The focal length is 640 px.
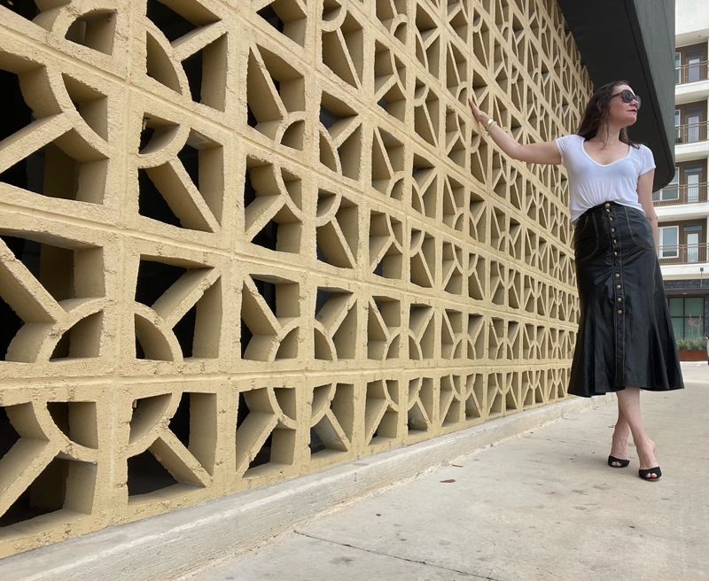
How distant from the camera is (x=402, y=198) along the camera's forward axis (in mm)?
3383

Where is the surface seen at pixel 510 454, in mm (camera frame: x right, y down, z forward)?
(984, 1034, 4043)

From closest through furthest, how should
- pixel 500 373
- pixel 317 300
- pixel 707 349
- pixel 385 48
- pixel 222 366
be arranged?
pixel 222 366 → pixel 385 48 → pixel 317 300 → pixel 500 373 → pixel 707 349

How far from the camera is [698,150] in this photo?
3105 cm

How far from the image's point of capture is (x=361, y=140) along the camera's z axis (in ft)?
9.89

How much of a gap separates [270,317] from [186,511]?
28.8 inches

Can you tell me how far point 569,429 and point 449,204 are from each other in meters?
2.50

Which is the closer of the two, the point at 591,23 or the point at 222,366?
the point at 222,366

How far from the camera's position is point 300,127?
2600mm

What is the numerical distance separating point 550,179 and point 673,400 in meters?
3.80

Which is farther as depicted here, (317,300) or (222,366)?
(317,300)

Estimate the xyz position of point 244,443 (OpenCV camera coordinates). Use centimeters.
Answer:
(-39, 55, 229)

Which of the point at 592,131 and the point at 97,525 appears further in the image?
the point at 592,131

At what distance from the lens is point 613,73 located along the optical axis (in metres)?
7.99

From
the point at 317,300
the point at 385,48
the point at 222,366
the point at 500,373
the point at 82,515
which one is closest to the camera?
the point at 82,515

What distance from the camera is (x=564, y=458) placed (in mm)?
3977

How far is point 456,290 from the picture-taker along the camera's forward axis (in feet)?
13.6

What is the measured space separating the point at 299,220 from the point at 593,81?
7.14 metres

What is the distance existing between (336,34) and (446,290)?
72.9 inches

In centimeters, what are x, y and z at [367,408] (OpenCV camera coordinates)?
(6, 58, 317)

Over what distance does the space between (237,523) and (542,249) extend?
474 centimetres

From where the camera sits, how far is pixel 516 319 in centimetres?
520

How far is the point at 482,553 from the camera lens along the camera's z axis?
217 cm
